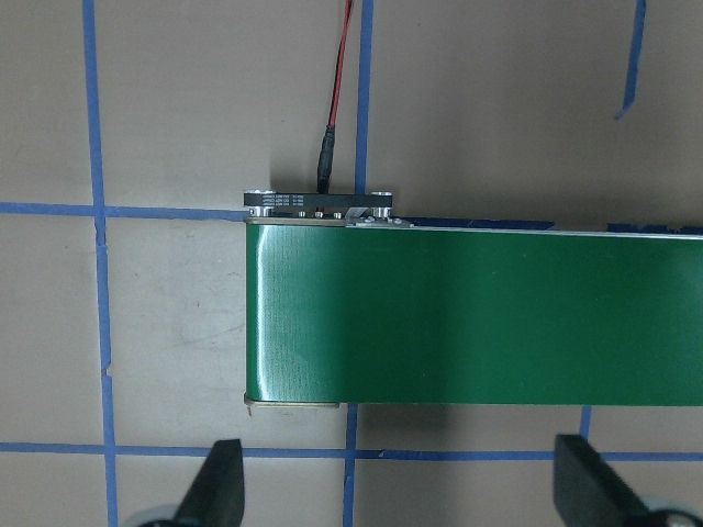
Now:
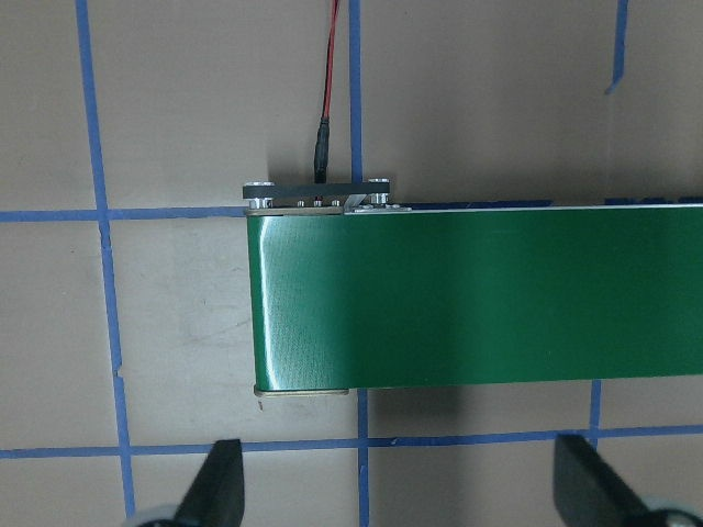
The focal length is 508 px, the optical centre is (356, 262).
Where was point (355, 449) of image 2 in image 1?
[342, 460]
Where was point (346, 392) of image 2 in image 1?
[337, 405]
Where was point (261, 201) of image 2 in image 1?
[262, 209]
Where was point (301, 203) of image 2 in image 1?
[302, 213]
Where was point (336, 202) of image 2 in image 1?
[338, 214]
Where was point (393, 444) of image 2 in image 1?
[381, 456]
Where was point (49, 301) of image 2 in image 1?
[41, 295]
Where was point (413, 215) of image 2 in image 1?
[414, 232]
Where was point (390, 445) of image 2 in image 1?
[377, 457]
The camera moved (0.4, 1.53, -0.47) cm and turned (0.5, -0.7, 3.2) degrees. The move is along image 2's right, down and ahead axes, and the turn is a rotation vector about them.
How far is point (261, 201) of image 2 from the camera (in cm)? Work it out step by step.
Same point in image 1: (262, 209)
Lens distortion: small
Without the rotation = (262, 209) rotated by (-0.5, 0.7, -3.2) degrees = (266, 219)
Disparity in y = 219 - 201 = 18 px
Pixels from centre = 219 - 262 = -43 px
Depth = (focal length · move down - pixels from centre · move ahead) / disparity = (508 · 1.53 - (-43) · (-0.47)) / 18 = (777.24 - 20.21) / 18 = 757.03 / 18 = 42.1 cm
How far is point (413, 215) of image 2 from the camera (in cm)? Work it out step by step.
Same point in image 1: (414, 232)
Lens distortion: small
Without the rotation = (414, 232) rotated by (-0.5, 0.7, -3.2) degrees = (419, 233)
Disparity in y = 233 - 215 = 18 px
Pixels from centre = 233 - 262 = -29 px
Depth = (focal length · move down - pixels from centre · move ahead) / disparity = (508 · 1.53 - (-29) · (-0.47)) / 18 = (777.24 - 13.63) / 18 = 763.61 / 18 = 42.4 cm
